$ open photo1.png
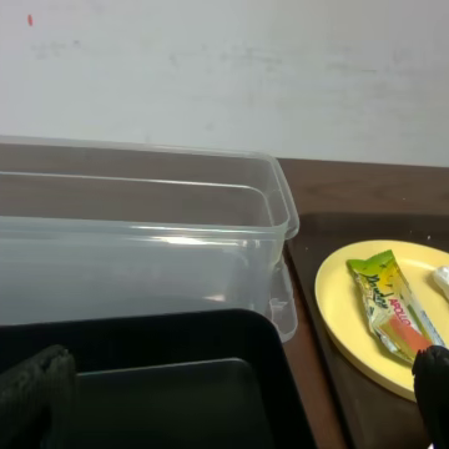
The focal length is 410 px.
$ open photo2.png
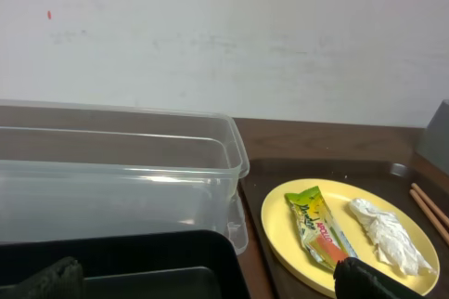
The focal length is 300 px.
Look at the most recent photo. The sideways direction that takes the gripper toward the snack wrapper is right.
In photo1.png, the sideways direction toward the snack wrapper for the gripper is right.
